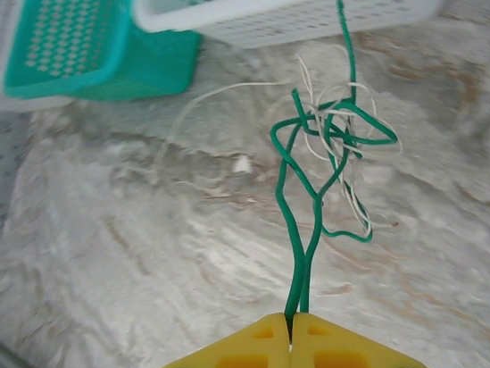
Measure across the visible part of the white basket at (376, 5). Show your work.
Physical size ≈ 23.3 cm
Edges: (134, 16), (429, 16)
Size in the image = 429 − 134 = 295 px
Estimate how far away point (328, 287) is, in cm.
26.7
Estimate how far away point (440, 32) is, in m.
0.256
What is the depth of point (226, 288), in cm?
32.0
